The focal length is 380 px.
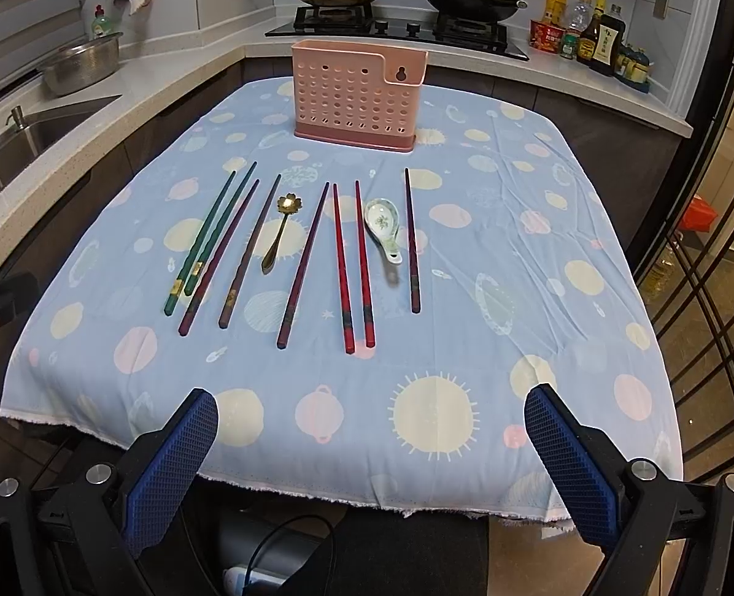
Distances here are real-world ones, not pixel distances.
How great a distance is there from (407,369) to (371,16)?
1.276 m

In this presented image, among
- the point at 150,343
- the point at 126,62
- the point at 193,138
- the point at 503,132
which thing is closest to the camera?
the point at 150,343

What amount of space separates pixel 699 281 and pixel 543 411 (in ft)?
3.685

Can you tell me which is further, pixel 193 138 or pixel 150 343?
pixel 193 138

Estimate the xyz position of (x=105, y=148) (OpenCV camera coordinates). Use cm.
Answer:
(-42.8, -24.0, 47.7)

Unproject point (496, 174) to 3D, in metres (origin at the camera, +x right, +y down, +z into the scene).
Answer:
(0.183, -0.174, 0.497)

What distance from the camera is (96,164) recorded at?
0.473 metres

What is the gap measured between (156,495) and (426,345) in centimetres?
25.7

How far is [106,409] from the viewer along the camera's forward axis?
0.865 feet

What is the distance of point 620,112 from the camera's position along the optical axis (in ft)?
2.585

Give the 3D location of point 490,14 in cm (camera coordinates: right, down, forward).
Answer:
(36.2, -83.8, 85.1)

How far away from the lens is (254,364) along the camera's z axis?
28.9 cm

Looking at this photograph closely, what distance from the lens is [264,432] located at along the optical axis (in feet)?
0.838

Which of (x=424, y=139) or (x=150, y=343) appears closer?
(x=150, y=343)

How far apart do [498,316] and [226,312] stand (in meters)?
0.242

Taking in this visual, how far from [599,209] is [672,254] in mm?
1014

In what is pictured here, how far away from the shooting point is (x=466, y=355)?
0.304m

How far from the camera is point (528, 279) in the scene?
0.366 meters

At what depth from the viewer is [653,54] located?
83.8cm

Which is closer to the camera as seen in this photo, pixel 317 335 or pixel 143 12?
pixel 317 335

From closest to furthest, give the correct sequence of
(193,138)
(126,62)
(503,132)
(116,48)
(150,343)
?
(150,343)
(193,138)
(503,132)
(116,48)
(126,62)

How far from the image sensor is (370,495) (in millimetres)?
257

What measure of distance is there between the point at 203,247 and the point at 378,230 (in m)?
0.187
